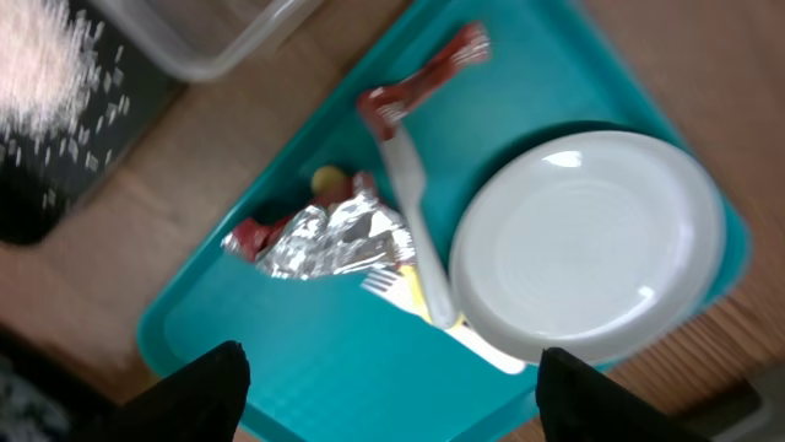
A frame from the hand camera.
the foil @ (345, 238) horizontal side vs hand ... left
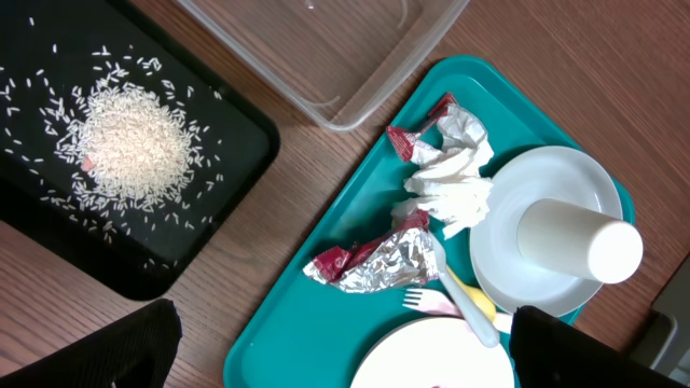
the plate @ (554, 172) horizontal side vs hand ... right
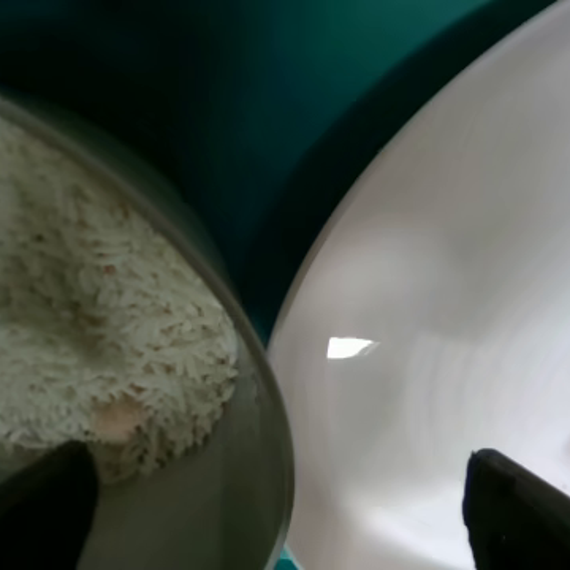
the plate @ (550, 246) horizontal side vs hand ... right
